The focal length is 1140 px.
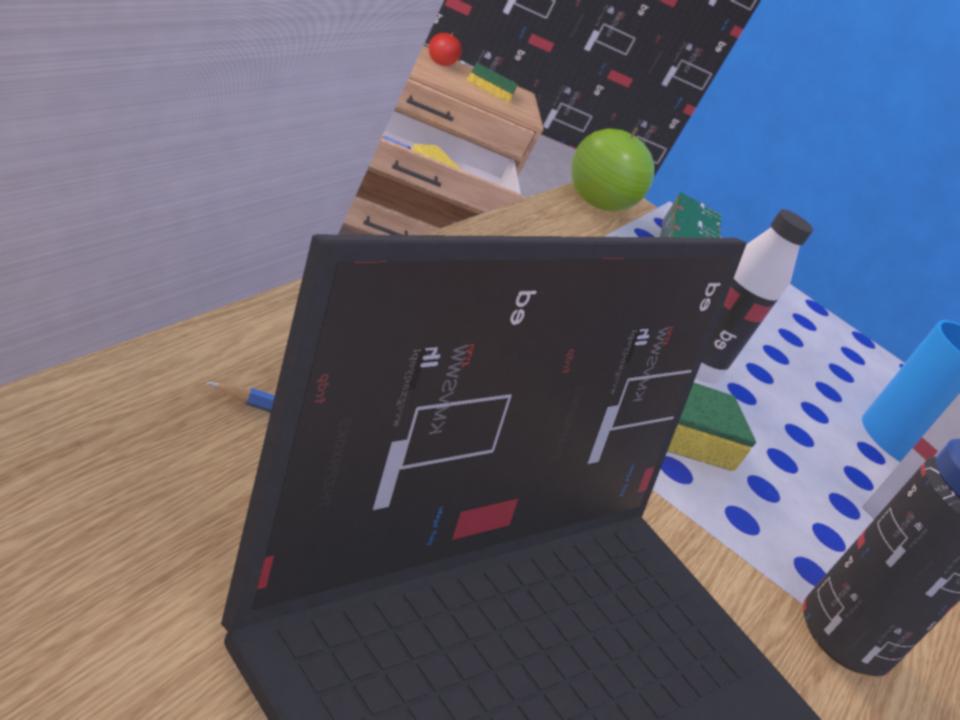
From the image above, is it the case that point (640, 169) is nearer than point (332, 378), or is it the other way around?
point (332, 378)

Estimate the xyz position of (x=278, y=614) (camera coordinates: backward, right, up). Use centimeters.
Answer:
(-52.4, -9.2, -11.7)

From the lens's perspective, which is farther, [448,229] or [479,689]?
[448,229]

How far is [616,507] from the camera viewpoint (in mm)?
694

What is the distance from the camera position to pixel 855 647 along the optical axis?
2.286ft

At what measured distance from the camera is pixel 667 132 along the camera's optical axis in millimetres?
3954

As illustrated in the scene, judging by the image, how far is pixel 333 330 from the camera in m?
0.464

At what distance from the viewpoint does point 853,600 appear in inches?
27.26

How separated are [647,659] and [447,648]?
0.402 ft

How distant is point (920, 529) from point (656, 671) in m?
0.181

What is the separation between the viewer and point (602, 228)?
1100 mm

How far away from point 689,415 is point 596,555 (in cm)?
18.2

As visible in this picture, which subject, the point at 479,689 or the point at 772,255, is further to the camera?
the point at 772,255

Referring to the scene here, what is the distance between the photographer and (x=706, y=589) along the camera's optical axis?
0.712 meters

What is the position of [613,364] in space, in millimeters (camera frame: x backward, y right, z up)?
(-618, 72, -2)

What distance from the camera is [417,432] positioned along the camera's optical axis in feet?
1.742

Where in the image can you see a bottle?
(754,291)

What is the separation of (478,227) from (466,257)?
0.483 meters
